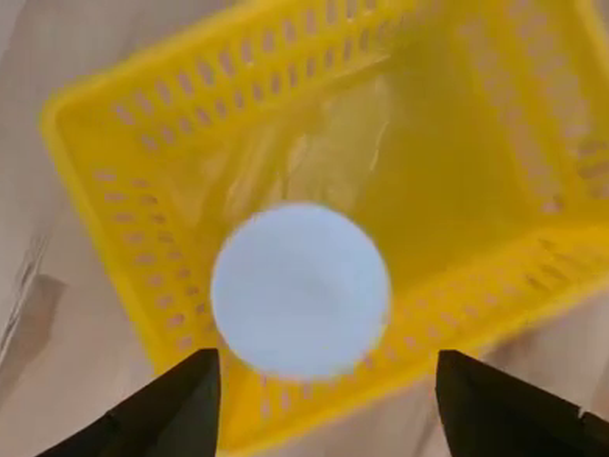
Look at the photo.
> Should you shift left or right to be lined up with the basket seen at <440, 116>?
right
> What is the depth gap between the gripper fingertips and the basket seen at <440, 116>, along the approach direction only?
around 10.7 cm
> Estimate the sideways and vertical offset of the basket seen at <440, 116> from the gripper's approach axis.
right: 4.7 cm, up: 4.7 cm
